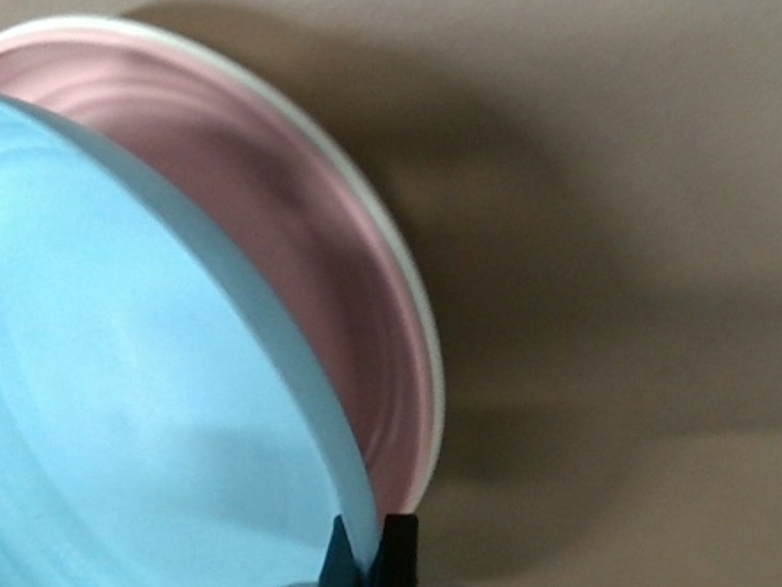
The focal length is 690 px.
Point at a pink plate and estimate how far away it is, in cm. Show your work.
Pixel: (183, 109)
Endpoints: (44, 20), (442, 412)
Apparent size = sqrt((442 - 44)^2 + (412 - 20)^2) = 559 px
Physical size ≈ 15.6 cm
Distance = focal length * physical size / apparent size = 690 * 15.6 / 559 = 19.3 cm
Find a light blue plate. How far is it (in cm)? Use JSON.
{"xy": [105, 412], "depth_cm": 19.1}
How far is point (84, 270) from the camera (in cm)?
17.2
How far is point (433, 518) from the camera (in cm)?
24.9
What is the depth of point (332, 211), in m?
0.188
